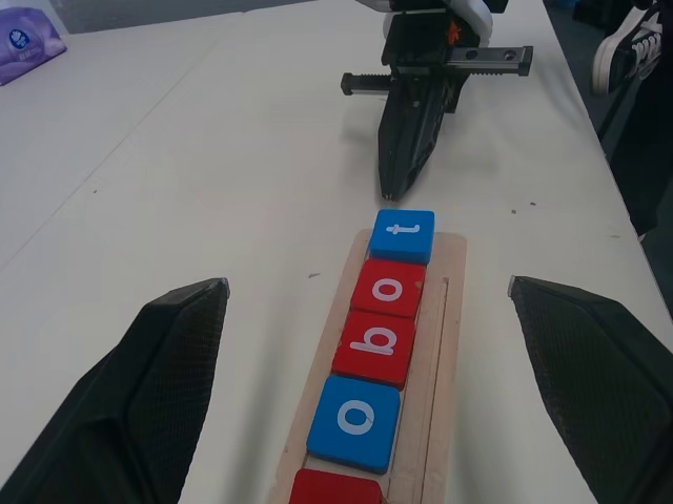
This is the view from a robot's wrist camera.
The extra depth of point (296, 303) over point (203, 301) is 124 mm.
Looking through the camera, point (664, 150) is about 874 mm away.
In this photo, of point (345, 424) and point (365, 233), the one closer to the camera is point (345, 424).
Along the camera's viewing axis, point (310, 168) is 293 mm out.
